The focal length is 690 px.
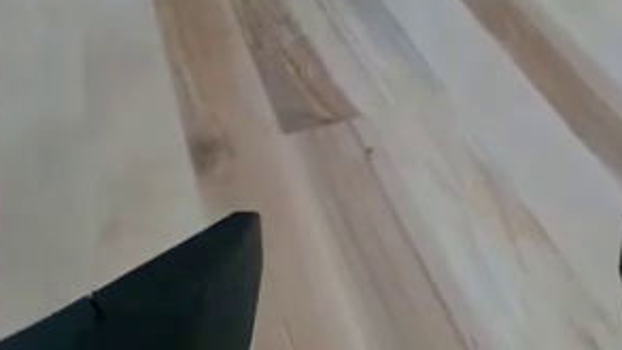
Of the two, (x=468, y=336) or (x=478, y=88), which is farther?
(x=478, y=88)

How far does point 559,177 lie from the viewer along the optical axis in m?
0.30

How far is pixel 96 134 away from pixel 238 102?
6.8 centimetres

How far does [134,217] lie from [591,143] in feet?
0.68

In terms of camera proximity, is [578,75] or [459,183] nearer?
[459,183]

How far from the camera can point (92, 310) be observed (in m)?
0.08

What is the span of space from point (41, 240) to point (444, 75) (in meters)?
0.20

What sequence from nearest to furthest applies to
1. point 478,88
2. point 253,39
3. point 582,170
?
1. point 582,170
2. point 478,88
3. point 253,39

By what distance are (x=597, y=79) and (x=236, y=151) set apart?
187mm

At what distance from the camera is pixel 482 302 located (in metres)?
0.26

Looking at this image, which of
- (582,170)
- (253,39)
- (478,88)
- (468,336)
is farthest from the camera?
(253,39)

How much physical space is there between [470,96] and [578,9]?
4.23 inches

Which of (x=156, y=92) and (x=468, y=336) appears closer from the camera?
(x=468, y=336)

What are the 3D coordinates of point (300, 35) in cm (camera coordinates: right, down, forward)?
(-0.5, -7.9, 38.8)

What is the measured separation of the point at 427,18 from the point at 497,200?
5.64 inches

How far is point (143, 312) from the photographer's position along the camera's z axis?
0.245ft

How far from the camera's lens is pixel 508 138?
1.042 ft

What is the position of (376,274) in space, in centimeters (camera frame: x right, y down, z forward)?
(2.6, 3.8, 27.1)

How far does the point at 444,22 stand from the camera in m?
0.39

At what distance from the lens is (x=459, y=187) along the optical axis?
0.30 meters

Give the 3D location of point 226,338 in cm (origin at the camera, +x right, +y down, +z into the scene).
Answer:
(-1.1, 2.1, 9.3)

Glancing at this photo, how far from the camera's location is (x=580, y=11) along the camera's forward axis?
386 millimetres

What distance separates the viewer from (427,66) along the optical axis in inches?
14.16
